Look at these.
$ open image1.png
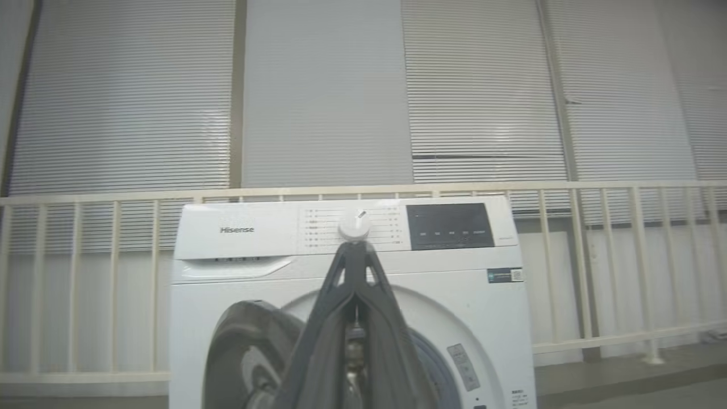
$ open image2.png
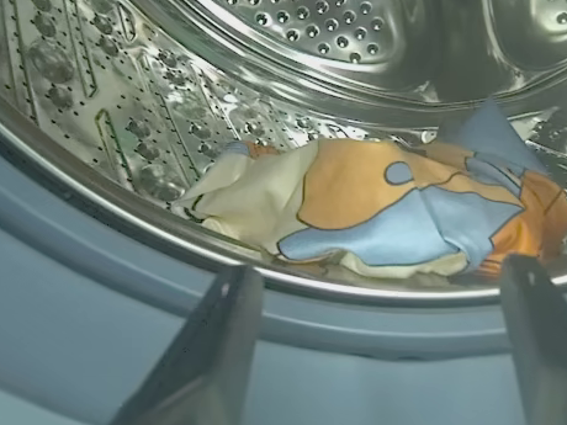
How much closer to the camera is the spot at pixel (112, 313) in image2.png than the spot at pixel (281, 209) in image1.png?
24.7 centimetres
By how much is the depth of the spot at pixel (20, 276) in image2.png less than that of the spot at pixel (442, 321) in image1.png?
25.3 centimetres
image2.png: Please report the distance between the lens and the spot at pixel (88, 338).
18.9 centimetres
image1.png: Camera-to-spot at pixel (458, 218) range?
46.8 centimetres
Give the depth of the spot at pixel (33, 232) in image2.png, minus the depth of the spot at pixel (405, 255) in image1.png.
-24.3 centimetres
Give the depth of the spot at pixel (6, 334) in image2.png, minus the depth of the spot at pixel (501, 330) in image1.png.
-26.1 centimetres
